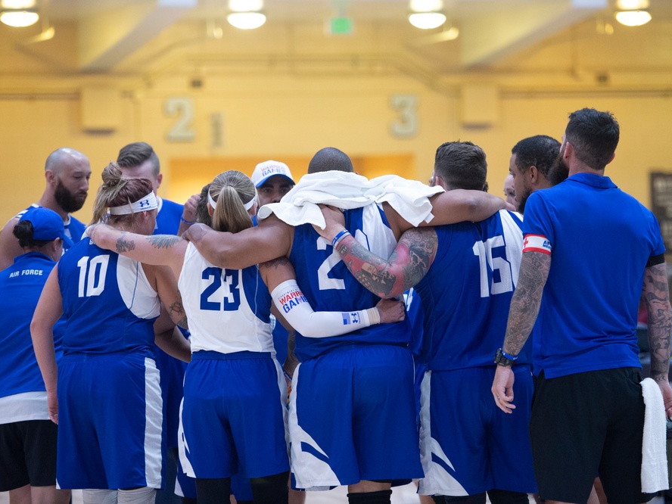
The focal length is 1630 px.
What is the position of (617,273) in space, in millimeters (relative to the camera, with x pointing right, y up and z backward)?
(1021, -78, -5911)

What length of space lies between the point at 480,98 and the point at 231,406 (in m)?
19.9

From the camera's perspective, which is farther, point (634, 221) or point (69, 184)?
point (69, 184)

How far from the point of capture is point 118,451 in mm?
6472

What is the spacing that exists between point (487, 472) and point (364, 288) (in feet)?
2.82

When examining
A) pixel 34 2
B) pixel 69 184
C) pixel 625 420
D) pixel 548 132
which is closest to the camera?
pixel 625 420

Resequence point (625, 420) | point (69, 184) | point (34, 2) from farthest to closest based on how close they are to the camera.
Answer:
point (34, 2) > point (69, 184) > point (625, 420)

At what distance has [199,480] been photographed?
19.8 feet

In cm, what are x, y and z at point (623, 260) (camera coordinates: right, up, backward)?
(104, -3, -592)

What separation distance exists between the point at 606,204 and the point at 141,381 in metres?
2.05

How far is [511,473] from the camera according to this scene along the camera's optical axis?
6.15 m

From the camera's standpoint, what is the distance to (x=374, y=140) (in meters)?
25.2

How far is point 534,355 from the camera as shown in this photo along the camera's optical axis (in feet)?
19.9

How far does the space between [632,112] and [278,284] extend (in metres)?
21.4

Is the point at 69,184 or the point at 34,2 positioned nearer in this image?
the point at 69,184

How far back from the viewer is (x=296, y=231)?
6063mm

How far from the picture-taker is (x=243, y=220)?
20.1ft

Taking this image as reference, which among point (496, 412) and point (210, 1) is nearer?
point (496, 412)

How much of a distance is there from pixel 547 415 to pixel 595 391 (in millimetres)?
207

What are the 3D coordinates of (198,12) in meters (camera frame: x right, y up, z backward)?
(-1.97, 3.44, -23.48)

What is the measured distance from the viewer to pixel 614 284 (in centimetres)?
590

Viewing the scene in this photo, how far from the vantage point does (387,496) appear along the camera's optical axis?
19.6 ft

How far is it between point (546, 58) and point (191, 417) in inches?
825
